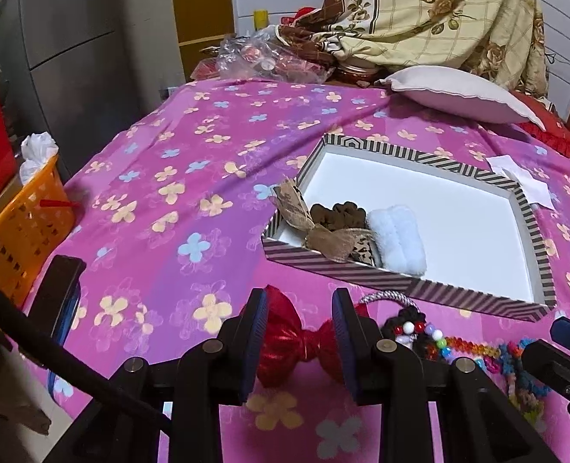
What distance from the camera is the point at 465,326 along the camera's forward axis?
205 millimetres

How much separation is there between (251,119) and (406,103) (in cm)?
38.9

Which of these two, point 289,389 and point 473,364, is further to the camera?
point 289,389

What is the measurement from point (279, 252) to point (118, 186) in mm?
340

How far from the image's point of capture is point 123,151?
494mm

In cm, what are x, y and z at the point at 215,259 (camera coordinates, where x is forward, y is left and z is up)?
(28.4, 7.6, -3.1)

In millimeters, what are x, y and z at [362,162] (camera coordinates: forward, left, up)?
(388, -119, 106)

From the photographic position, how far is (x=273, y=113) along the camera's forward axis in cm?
54.3

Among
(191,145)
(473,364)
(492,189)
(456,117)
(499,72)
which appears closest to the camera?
(473,364)

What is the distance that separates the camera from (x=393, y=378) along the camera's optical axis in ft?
0.200

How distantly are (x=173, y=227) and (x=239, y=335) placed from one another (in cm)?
26.5

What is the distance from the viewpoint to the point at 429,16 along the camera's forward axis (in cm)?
60.3

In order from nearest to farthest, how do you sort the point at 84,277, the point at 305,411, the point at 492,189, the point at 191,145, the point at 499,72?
1. the point at 305,411
2. the point at 84,277
3. the point at 492,189
4. the point at 191,145
5. the point at 499,72

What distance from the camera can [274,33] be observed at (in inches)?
30.02

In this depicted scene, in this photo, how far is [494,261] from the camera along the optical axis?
247mm

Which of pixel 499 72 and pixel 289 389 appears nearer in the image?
pixel 289 389

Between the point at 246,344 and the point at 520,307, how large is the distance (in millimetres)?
264

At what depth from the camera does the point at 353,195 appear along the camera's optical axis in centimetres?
33.8

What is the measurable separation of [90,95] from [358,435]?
1.382 m

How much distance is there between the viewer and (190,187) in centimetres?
36.1

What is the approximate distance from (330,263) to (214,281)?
0.390ft

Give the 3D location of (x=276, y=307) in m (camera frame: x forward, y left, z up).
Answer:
(0.203, 0.007, -0.059)
